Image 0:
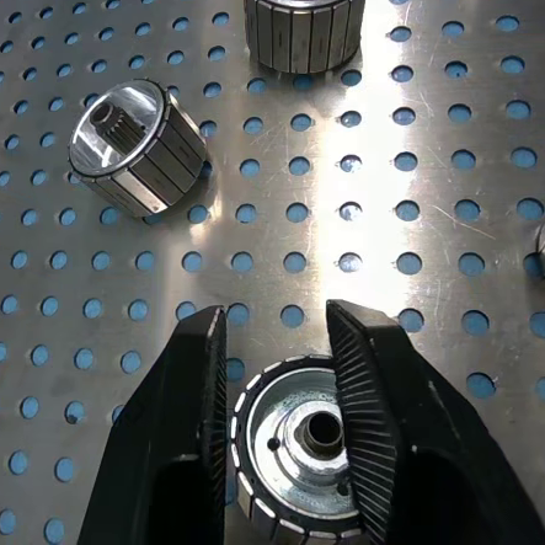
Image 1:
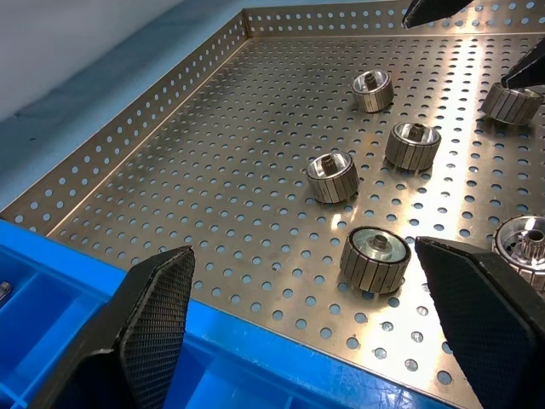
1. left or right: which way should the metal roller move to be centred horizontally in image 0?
Right.
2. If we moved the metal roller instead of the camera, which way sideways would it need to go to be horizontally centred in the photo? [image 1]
Left.
